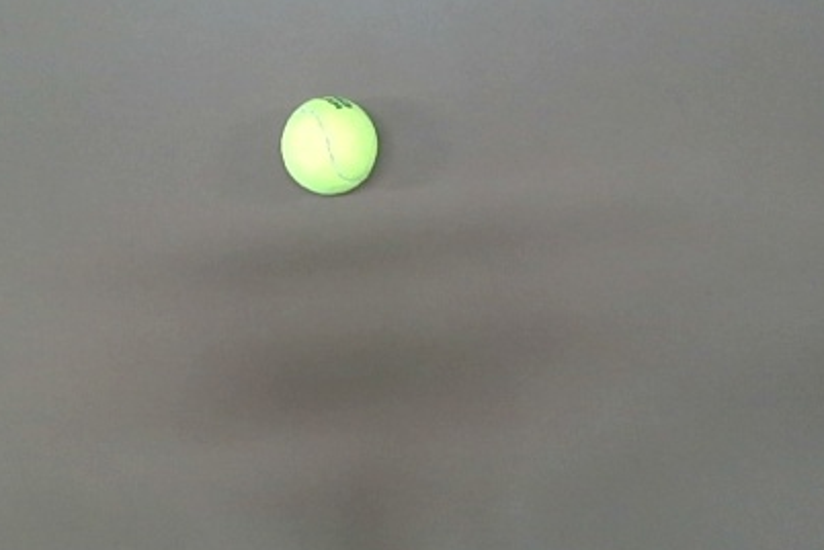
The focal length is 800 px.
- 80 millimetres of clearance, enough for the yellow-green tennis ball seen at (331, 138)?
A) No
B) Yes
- B) Yes
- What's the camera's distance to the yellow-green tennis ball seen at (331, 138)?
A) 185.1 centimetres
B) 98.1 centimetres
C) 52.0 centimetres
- C) 52.0 centimetres
